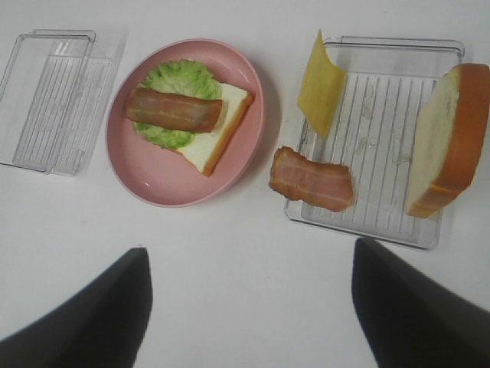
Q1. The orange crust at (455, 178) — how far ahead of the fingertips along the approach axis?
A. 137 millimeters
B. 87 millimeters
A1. A

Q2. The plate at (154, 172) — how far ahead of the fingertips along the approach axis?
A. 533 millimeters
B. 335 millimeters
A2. B

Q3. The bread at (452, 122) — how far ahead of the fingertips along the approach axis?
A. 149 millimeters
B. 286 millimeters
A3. A

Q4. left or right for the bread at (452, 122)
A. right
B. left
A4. A

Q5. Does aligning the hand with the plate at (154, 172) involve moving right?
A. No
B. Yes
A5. A

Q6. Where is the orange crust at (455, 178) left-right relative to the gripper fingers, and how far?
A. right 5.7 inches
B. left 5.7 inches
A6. A

